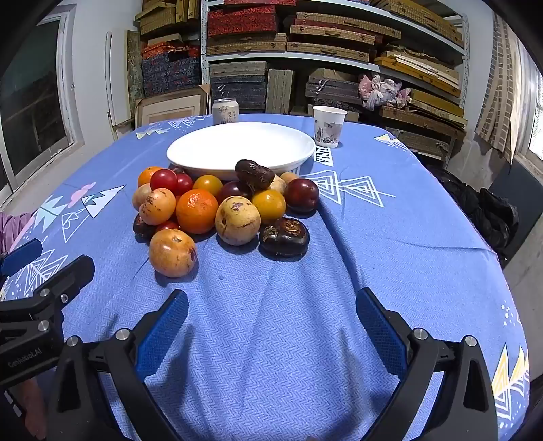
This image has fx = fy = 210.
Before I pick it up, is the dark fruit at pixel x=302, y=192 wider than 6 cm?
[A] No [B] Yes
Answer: [A] No
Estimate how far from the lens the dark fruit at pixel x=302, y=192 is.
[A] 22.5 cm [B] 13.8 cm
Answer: [A] 22.5 cm
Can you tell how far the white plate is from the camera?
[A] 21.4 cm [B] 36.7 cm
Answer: [B] 36.7 cm
